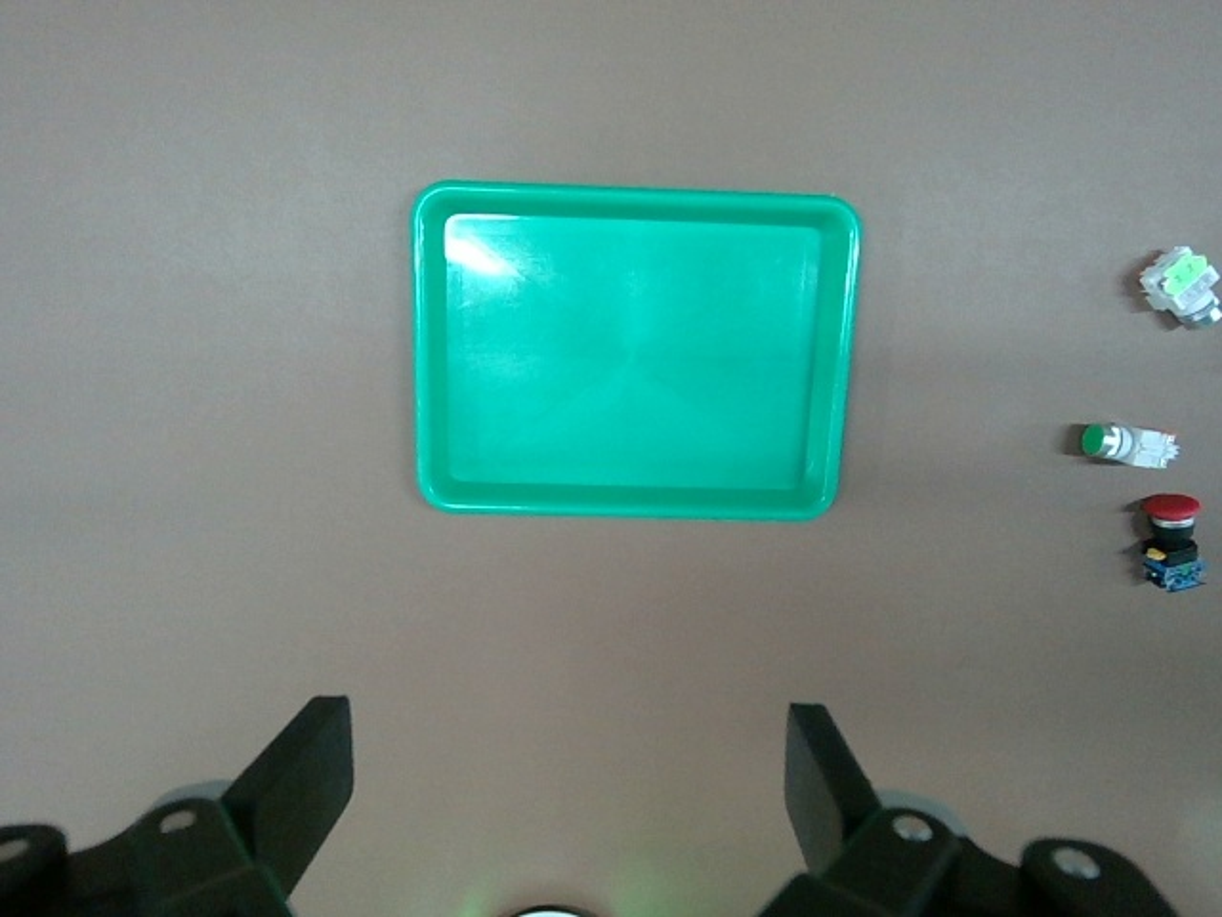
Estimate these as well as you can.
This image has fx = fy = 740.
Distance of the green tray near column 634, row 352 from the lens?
0.593 metres.
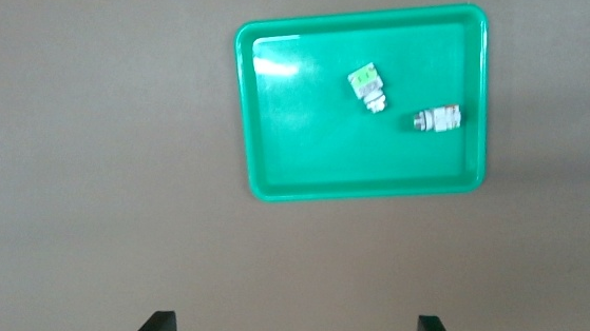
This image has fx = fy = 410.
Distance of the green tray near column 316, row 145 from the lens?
0.604 metres.
